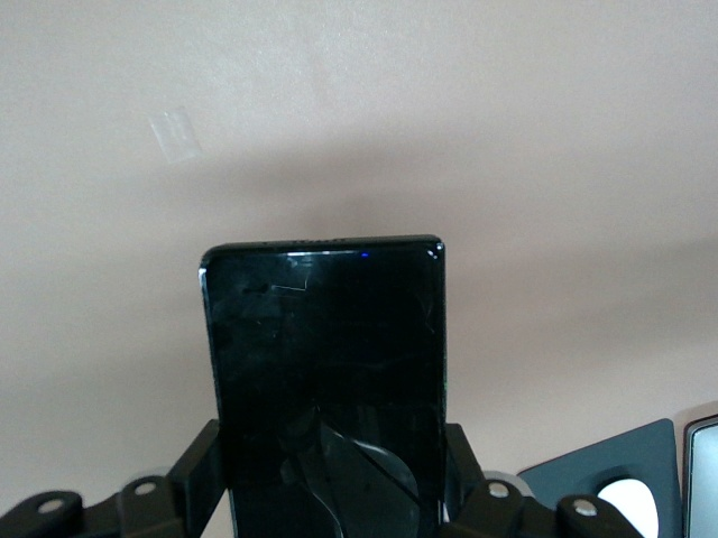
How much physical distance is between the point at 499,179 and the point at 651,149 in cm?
11.6

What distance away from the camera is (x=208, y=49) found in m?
0.260

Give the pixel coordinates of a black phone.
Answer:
(327, 337)

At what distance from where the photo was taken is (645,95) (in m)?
0.301

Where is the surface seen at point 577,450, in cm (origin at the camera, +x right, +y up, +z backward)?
(20.6, -16.9, -41.4)

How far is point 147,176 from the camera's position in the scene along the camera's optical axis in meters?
0.282

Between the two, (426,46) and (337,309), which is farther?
(426,46)

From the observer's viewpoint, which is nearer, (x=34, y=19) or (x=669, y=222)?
(x=34, y=19)

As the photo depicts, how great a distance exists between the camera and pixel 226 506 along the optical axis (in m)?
0.388

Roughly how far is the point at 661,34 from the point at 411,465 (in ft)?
1.060

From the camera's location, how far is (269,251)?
127 millimetres

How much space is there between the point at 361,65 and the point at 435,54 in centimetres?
4.8

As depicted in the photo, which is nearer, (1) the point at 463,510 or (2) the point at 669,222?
(1) the point at 463,510

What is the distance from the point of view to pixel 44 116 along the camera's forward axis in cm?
26.3

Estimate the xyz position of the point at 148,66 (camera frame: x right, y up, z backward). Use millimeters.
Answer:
(-129, 125, -260)

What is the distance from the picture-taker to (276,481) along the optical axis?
14.1 cm

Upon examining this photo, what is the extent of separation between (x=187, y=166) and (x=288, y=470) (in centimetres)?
21.6

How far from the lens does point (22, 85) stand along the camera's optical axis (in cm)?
25.6
